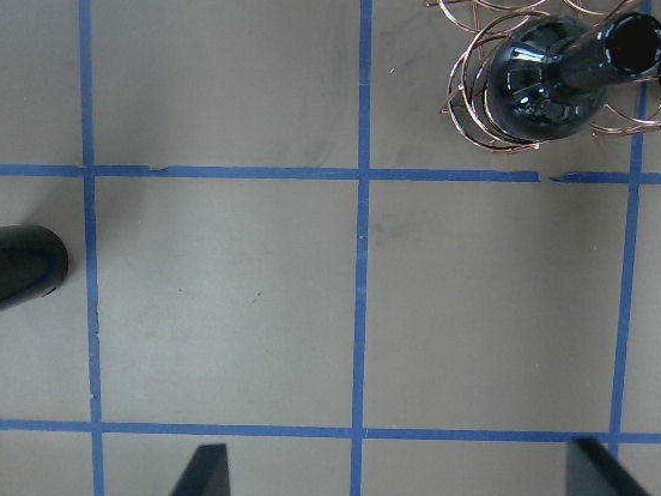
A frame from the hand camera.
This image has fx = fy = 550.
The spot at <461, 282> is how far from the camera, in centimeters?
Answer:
49.3 cm
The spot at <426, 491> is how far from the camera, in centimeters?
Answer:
52.0 cm
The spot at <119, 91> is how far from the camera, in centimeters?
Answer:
49.2 cm
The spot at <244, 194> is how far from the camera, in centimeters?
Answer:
49.6 cm
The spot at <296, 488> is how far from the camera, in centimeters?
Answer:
52.8 cm
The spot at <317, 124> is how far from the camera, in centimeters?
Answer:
48.4 cm
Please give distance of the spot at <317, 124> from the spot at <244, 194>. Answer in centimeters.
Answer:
9.0 cm
